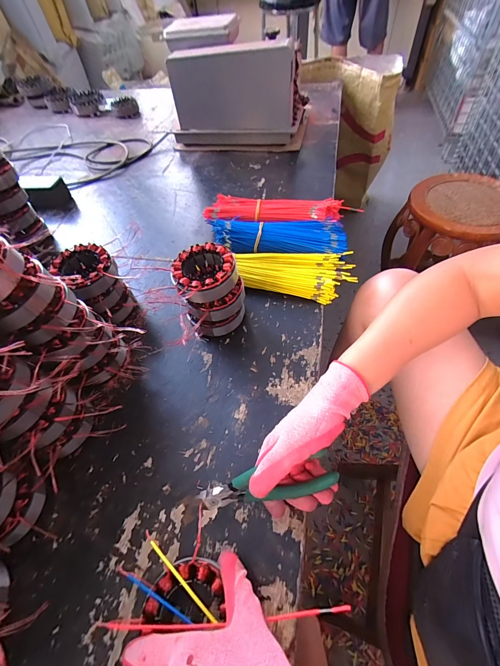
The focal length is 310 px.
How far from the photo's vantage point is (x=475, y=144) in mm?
1228

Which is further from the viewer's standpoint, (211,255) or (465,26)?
(465,26)

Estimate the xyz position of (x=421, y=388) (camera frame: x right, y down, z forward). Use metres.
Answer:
(0.270, 0.087, 0.491)

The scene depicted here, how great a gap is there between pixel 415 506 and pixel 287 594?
0.260 m

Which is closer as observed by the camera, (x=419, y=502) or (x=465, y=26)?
(x=419, y=502)

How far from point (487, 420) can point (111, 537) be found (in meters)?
0.493

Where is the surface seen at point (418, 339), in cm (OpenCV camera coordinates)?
(17.3, 0.7, 32.1)

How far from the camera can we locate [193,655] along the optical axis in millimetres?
216

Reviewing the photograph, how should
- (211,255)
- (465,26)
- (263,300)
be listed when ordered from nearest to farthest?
(211,255) → (263,300) → (465,26)

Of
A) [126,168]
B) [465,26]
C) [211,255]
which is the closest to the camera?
[211,255]

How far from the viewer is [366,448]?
0.898m

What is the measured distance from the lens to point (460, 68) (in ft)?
4.931

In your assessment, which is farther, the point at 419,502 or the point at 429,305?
the point at 419,502

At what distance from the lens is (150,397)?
0.442m

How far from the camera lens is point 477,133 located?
122.5 cm

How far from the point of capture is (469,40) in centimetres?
144.0

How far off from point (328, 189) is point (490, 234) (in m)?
0.475

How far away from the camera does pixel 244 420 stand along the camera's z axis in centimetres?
40.5

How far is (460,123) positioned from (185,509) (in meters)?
1.951

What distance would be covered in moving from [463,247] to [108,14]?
2443 mm

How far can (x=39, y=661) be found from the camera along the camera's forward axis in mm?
291

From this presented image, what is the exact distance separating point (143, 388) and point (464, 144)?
64.51 inches

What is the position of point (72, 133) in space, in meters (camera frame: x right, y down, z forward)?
(-0.561, -0.630, 0.987)
